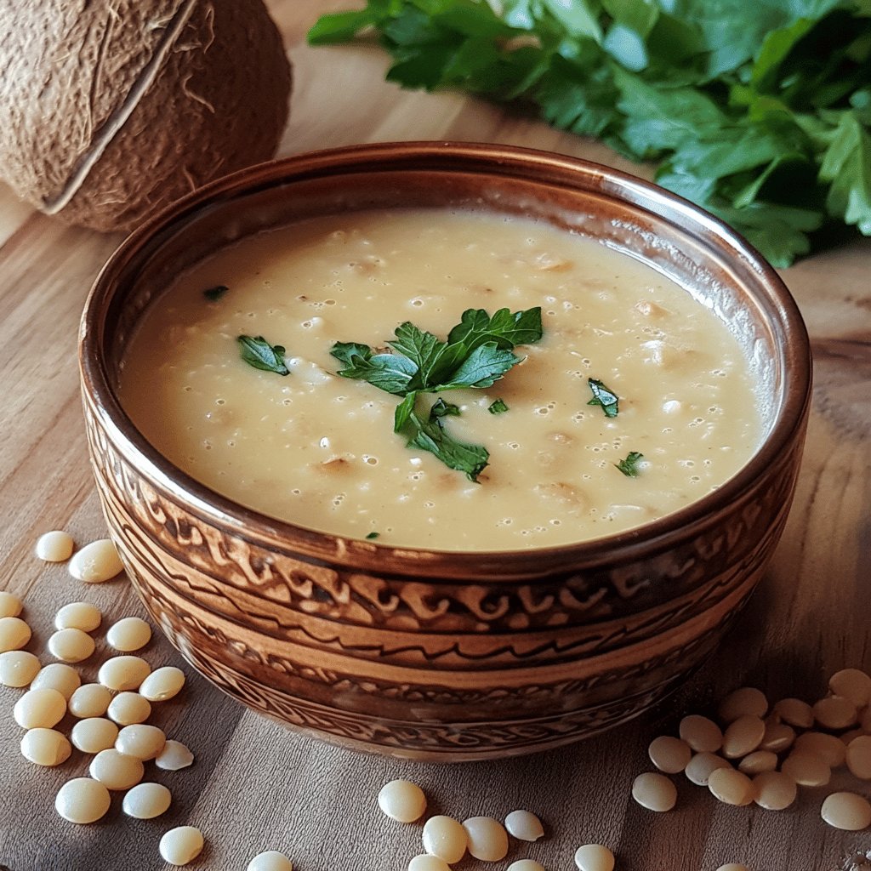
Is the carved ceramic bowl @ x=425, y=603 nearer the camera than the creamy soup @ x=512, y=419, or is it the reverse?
the carved ceramic bowl
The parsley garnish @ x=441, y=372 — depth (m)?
0.397 m
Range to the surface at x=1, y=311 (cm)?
51.0 cm
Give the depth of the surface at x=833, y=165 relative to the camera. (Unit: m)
0.524 m
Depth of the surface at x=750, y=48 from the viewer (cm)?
55.5 cm
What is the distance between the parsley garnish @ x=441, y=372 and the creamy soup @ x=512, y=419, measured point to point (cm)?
1.9 cm
